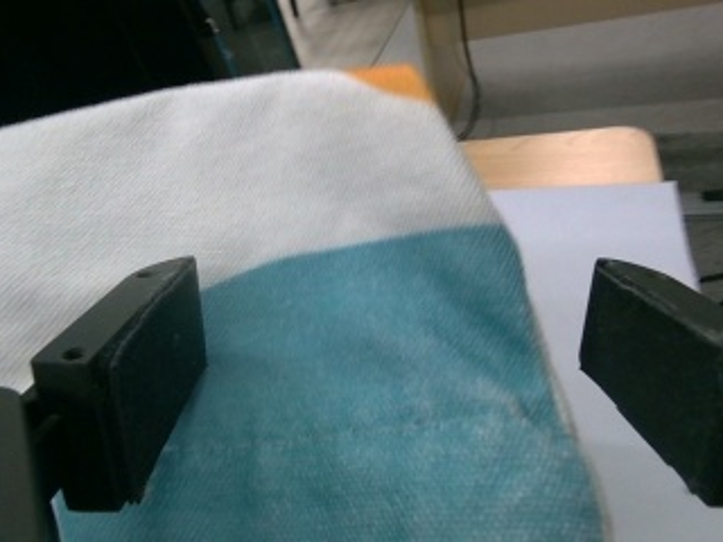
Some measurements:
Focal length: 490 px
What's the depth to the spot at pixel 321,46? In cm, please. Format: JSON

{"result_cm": 271}

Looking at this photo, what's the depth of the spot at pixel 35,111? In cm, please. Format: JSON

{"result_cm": 137}

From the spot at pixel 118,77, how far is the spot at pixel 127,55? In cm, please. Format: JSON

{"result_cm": 8}

